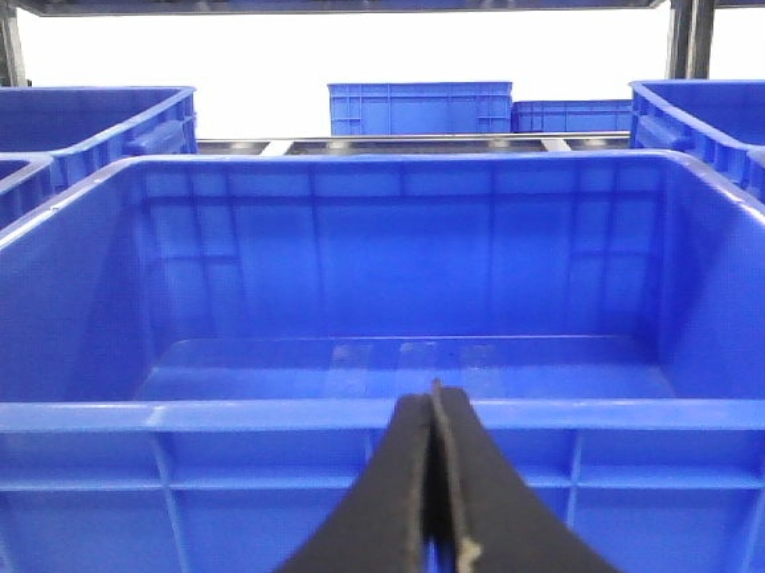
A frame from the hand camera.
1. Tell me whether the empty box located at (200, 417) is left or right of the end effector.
left
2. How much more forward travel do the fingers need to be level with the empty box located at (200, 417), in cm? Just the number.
7.9
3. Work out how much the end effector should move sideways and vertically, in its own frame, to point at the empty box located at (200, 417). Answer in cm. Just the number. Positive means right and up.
-7.2, -4.8
